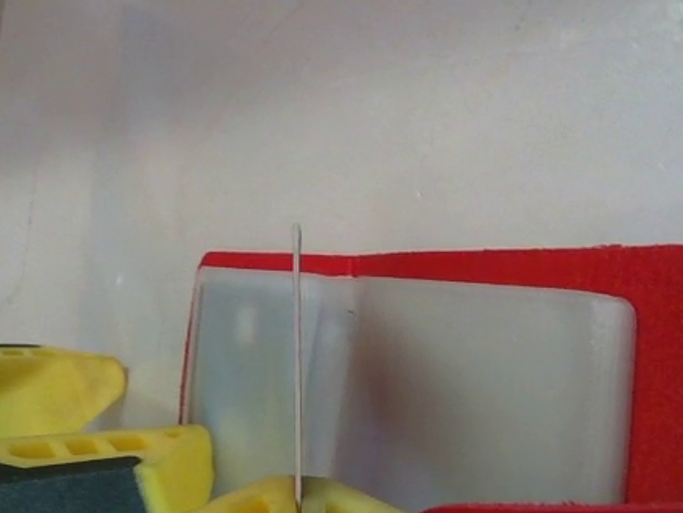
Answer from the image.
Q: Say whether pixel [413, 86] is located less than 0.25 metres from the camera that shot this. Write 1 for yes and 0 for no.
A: 1
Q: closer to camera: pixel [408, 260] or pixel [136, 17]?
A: pixel [408, 260]
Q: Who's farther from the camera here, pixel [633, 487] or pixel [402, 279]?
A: pixel [402, 279]
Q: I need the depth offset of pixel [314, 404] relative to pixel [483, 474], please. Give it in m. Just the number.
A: 0.04
